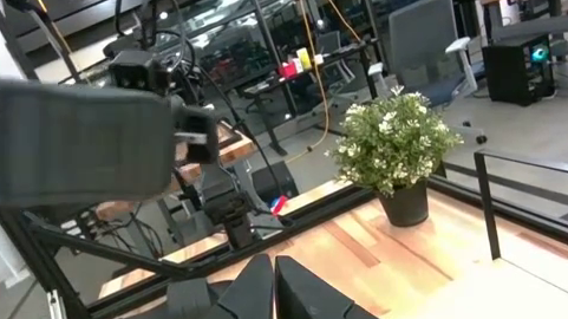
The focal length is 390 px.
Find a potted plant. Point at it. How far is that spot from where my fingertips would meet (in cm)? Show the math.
Where the fingertips would meet: at (282, 271), depth: about 10.9 cm
Potted plant: at (395, 145), depth: about 57.2 cm
Forward = object depth - fingertip depth = 57.2 - 10.9 = 46.3 cm
Right of the fingertips: about 21.2 cm
Down from the fingertips: about -10.7 cm
Total distance = sqrt(forward^2 + right^2 + down^2) = sqrt(46.3^2 + 21.2^2 + (-10.7)^2) = 52.0 cm
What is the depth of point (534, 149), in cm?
258.0
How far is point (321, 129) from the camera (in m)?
4.809
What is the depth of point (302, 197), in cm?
92.8
